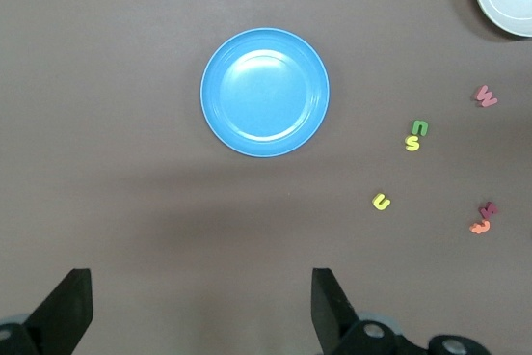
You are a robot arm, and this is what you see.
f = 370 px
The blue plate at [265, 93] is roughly 19.8cm across.
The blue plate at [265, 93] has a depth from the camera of 59.1cm.
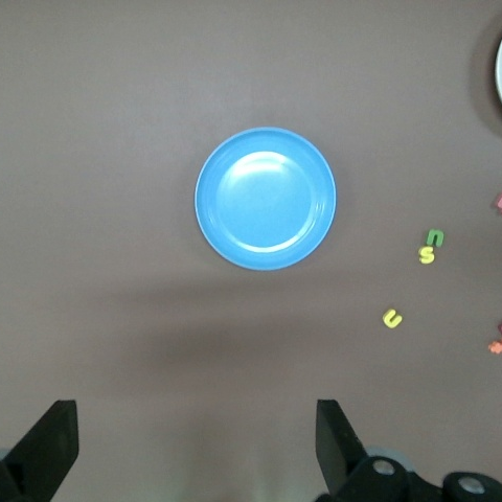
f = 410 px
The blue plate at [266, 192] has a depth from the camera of 58.3cm.
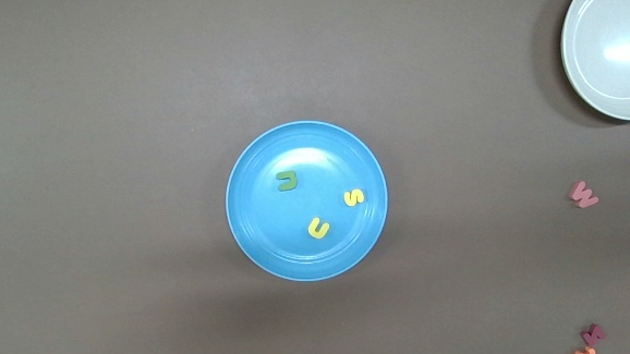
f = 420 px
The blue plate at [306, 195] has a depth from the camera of 53.3cm.
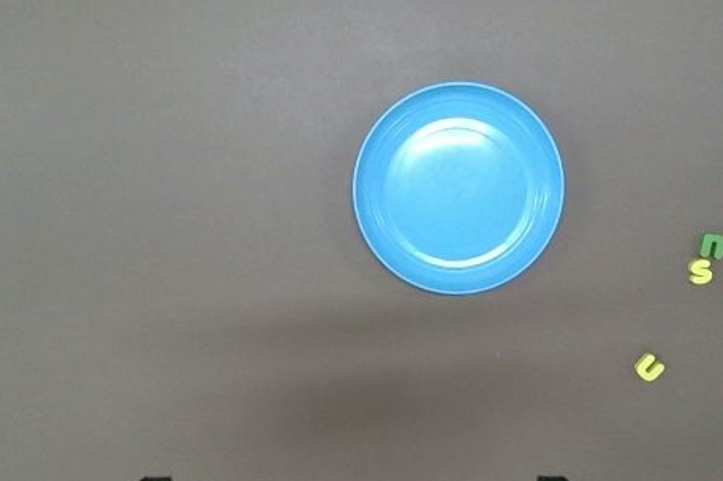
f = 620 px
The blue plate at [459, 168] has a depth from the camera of 58.9cm.
